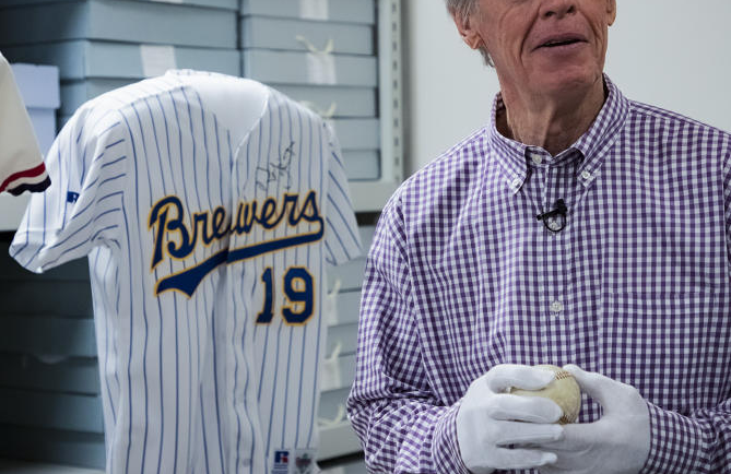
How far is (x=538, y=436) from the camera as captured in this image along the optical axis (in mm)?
1157

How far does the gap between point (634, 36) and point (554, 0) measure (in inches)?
40.9

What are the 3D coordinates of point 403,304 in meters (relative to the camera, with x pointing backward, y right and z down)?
(-1.39, 0.05, 0.08)

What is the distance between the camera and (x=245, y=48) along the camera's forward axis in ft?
7.68

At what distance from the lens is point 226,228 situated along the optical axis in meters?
1.80

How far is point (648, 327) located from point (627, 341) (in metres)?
0.03

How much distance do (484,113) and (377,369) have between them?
130 centimetres

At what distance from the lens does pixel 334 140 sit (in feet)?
6.57

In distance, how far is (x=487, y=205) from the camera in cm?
135

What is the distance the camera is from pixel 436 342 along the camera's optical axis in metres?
1.37

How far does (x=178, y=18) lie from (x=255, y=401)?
2.66ft

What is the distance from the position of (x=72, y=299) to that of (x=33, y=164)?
585 mm

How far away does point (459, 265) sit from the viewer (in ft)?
4.44

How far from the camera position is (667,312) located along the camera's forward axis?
1.25 metres

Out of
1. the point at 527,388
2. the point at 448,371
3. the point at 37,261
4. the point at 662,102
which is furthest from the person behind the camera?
the point at 662,102

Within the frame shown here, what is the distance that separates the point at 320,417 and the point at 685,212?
136 centimetres

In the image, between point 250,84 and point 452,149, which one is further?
point 250,84

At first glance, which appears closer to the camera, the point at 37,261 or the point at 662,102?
the point at 37,261

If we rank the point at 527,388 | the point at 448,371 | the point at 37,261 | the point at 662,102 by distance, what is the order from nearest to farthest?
the point at 527,388, the point at 448,371, the point at 37,261, the point at 662,102

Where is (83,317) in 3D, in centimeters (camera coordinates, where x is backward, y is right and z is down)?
(-211, -52, 15)

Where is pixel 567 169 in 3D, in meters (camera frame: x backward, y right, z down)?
(-1.31, 0.23, -0.08)

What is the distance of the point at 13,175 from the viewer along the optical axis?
5.22 feet
